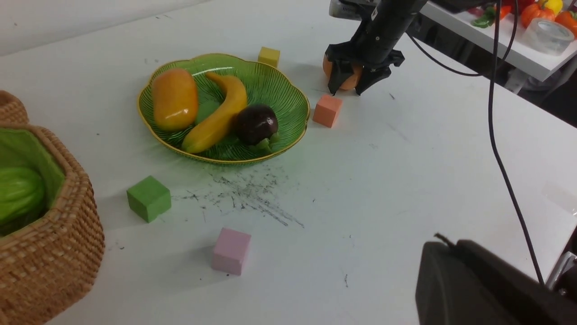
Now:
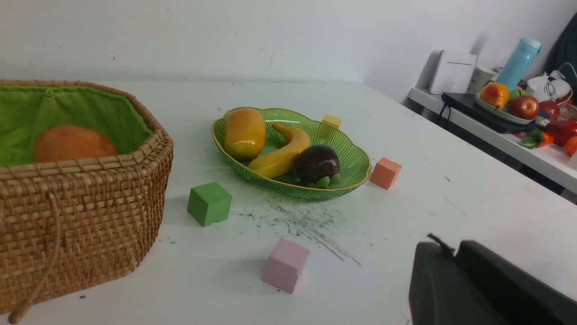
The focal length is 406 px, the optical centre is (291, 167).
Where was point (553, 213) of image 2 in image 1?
[495, 113]
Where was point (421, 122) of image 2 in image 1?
hidden
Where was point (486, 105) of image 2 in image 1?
out of view
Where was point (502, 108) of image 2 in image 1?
out of view
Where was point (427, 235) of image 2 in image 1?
[367, 177]
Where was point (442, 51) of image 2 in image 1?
out of view
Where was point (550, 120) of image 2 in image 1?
out of view
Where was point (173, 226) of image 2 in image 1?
[119, 229]
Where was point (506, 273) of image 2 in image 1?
on the gripper
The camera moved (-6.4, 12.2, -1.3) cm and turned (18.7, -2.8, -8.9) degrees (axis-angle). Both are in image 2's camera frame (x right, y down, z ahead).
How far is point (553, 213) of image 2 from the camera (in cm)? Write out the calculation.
Same point in image 1: (495, 113)
Lens distortion: small
Without the rotation = (495, 113) rotated by (-18.7, 2.8, 8.9) degrees = (521, 283)
Parallax in y = 283 − 213 = 70 px
Pixels from centre = 283 − 167 = 116 px
Depth = (focal length × move down − pixels from centre × move ahead) ÷ parallax = (406 × 12.2 − 116 × (-1.3)) ÷ 70 = (4953.2 − (-150.8)) ÷ 70 = 5104 ÷ 70 = 72.9 cm
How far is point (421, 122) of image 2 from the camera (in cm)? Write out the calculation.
Same point in image 1: hidden, so can't triangulate
Estimated depth ≈ 100.0 cm
